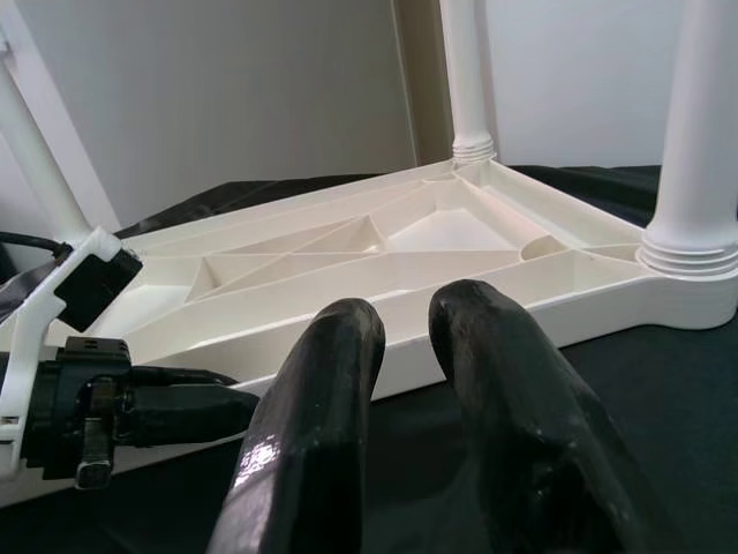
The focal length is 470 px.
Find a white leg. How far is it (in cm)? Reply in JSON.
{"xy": [473, 139], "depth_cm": 50.1}
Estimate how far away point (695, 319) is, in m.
0.233
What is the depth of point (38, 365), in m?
0.189
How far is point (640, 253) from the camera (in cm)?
25.2
